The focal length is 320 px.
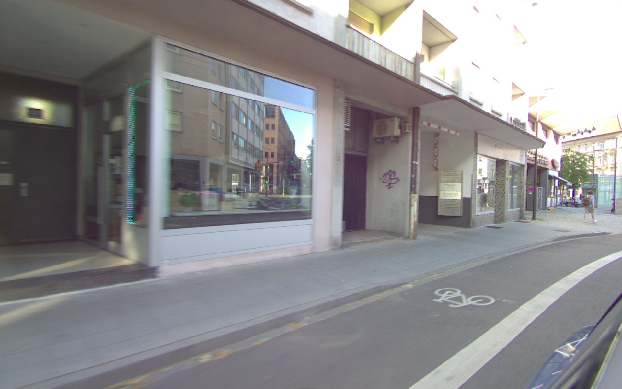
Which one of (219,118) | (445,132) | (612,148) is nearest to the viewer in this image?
(219,118)

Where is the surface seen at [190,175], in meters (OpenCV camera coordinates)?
(-3.55, -0.45, 9.78)

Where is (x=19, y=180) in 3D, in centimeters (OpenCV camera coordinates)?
(-556, -20, 621)

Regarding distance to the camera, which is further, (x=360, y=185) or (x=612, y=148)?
(x=612, y=148)

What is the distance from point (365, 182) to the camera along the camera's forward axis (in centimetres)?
1030

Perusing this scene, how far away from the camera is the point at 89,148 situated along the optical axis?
675 cm

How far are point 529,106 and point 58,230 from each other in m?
25.9

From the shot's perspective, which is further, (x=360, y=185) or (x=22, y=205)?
(x=360, y=185)

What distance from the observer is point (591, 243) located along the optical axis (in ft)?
34.4

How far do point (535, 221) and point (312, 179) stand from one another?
14691 millimetres

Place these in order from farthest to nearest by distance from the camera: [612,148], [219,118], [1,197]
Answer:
[612,148], [219,118], [1,197]

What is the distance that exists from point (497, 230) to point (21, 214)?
14.1 metres

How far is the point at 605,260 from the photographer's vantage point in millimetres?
7743

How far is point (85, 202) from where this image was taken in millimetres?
6736

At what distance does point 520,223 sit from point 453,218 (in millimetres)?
3988

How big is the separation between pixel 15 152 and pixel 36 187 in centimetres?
71

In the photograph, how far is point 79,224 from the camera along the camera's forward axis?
22.0 feet

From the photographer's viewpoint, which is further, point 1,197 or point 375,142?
point 375,142

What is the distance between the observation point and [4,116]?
20.0 ft

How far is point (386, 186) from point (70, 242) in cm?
810

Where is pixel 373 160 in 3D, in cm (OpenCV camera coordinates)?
(212, -93, 1026)

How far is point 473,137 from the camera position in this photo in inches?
504

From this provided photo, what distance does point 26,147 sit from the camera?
6291 millimetres
